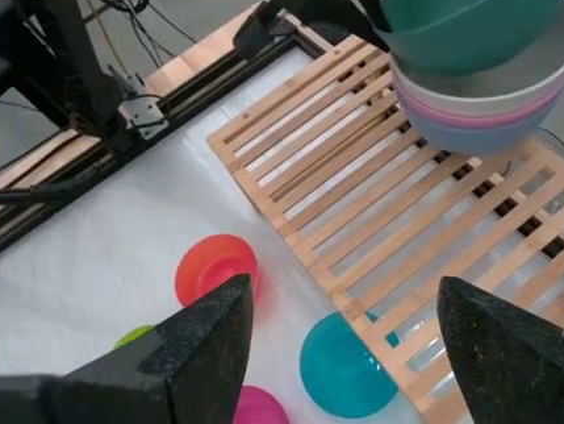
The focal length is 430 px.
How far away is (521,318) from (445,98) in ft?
0.980

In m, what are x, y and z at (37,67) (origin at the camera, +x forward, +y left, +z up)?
(1.063, 0.585, 0.345)

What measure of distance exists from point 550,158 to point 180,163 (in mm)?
600

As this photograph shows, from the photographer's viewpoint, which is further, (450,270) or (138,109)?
(138,109)

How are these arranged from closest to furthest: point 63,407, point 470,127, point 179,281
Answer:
point 63,407 < point 470,127 < point 179,281

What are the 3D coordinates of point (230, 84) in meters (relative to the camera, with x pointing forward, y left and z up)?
(0.855, 0.100, 0.251)

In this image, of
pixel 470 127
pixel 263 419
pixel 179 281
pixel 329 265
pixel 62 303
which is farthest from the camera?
pixel 62 303

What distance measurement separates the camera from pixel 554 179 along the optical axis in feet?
1.298

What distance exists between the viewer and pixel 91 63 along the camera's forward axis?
605 millimetres

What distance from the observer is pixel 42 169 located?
874 millimetres

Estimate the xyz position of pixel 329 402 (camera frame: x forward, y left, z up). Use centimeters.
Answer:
(50.1, -5.7, -22.8)

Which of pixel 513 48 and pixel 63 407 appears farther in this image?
pixel 513 48

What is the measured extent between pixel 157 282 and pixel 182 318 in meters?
0.633

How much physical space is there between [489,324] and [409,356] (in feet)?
0.983

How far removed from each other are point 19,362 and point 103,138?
39.2 cm

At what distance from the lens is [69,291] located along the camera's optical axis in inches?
28.57

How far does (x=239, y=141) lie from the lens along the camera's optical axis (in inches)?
20.86

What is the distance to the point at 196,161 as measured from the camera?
0.790 meters

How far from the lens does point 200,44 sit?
0.966m

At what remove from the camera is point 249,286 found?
0.107 m

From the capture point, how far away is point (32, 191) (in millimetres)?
769

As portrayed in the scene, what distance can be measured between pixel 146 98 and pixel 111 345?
0.457 metres

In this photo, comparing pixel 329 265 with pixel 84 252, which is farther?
pixel 84 252
